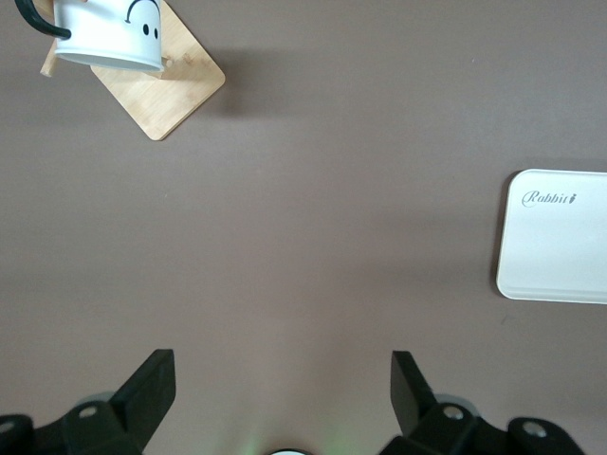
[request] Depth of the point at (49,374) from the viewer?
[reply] 681 mm
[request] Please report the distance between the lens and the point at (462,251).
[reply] 623 mm
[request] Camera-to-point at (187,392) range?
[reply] 680 mm
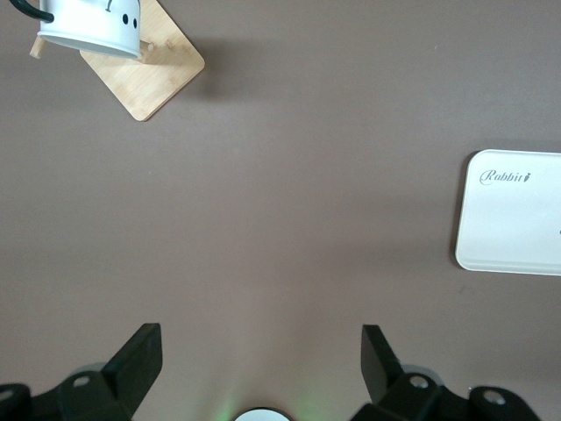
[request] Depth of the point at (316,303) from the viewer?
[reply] 654 mm
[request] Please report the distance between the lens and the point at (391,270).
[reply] 638 mm
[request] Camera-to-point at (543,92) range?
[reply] 576 mm
